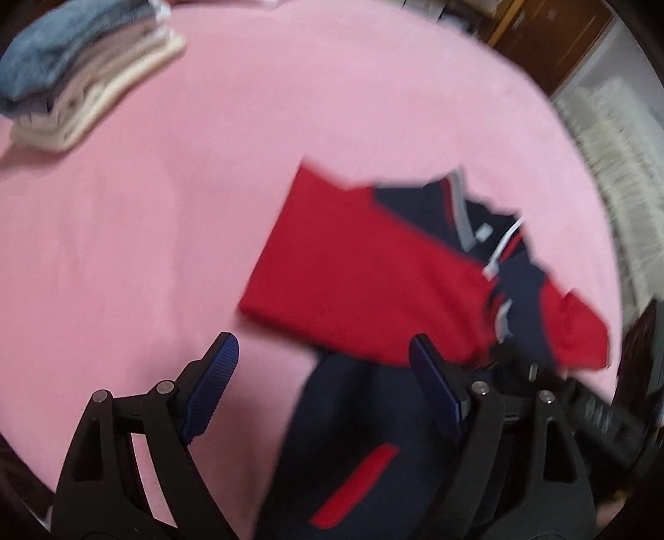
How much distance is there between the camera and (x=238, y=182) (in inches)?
8.85

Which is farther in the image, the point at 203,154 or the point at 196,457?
the point at 203,154

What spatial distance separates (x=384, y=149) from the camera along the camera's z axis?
0.928 ft

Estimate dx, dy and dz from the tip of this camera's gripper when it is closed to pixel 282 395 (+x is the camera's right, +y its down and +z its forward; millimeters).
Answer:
(-33, 62, 48)

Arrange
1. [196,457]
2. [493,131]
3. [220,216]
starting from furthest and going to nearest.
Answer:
[493,131], [220,216], [196,457]

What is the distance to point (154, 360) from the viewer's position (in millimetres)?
157

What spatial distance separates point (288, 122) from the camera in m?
0.26

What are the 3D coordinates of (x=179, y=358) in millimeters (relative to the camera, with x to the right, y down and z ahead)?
(-112, 69, 164)

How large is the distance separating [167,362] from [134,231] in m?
0.12

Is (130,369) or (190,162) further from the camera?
(190,162)

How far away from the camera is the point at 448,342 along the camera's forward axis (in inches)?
7.55

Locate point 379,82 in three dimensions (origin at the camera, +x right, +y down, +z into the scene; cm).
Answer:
(9.1, -31.5, 34.2)

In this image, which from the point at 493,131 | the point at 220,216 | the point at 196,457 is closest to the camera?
the point at 196,457

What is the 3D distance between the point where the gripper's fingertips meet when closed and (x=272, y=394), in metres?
0.09

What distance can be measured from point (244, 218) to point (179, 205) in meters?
0.07

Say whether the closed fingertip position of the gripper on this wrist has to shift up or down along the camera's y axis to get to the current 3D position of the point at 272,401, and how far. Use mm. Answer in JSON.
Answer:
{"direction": "down", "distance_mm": 66}

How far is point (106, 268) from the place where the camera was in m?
0.17

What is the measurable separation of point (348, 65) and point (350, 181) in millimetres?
286

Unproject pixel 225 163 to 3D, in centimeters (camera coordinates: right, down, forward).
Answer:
(-10.1, -10.7, 22.9)

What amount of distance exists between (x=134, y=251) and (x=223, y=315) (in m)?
0.10

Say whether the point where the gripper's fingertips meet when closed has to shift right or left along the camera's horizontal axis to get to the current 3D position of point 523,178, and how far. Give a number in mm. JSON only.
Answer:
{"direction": "right", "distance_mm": 384}

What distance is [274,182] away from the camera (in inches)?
9.20

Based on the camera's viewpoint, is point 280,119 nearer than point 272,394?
No

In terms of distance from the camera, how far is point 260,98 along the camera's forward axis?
0.888 feet

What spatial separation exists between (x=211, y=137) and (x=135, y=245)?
143 mm

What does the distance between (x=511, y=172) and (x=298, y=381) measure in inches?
18.91

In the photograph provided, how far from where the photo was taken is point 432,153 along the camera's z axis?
305 millimetres
